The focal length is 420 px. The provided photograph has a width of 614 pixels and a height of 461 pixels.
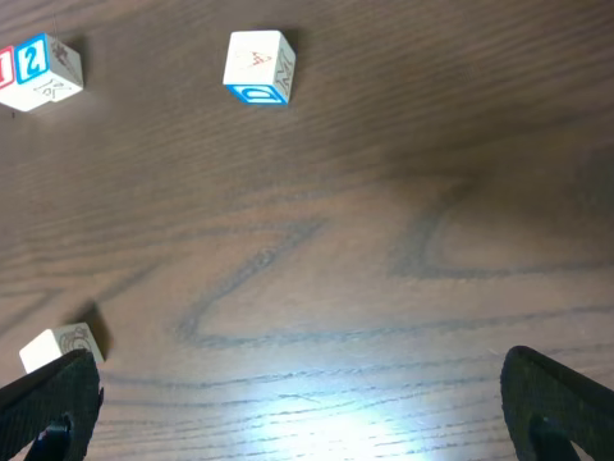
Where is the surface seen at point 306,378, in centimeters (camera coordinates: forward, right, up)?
(22.9, 0.0, -8.1)

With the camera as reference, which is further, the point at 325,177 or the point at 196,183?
the point at 196,183

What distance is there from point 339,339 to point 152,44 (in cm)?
23.0

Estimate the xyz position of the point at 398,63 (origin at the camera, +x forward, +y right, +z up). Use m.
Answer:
(0.229, 0.050, 0.092)

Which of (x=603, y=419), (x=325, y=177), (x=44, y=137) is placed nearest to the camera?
(x=603, y=419)

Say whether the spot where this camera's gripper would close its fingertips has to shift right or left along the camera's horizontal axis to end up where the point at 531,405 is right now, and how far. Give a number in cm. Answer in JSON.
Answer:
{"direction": "right", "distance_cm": 4.9}

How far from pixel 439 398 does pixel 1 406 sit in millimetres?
192

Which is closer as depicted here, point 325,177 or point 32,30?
point 325,177

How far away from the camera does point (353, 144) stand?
23.2 cm

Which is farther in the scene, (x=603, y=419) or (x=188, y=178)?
(x=188, y=178)

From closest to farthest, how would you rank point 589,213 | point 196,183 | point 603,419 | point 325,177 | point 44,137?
point 603,419 < point 589,213 < point 325,177 < point 196,183 < point 44,137

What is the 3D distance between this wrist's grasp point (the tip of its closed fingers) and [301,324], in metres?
0.139

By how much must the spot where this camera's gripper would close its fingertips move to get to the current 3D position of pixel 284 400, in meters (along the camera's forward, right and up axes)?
(0.136, -0.009, -0.060)

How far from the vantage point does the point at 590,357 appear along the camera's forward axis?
0.629 ft

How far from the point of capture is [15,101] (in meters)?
0.292

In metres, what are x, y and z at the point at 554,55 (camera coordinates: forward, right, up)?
(0.207, 0.122, 0.086)

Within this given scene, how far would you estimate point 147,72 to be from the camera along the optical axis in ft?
0.913

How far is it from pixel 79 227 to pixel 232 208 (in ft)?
0.387

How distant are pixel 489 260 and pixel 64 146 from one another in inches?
11.41

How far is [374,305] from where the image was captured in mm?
222

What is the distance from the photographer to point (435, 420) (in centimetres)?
20.8

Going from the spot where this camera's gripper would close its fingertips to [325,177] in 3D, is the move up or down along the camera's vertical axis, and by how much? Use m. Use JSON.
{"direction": "up", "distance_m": 0.064}

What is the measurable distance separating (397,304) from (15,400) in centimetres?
17.9

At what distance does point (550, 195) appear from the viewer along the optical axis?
0.663 feet

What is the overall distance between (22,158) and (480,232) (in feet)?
1.056

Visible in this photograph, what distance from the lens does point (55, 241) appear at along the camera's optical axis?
28.9 centimetres

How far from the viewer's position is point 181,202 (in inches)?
10.30
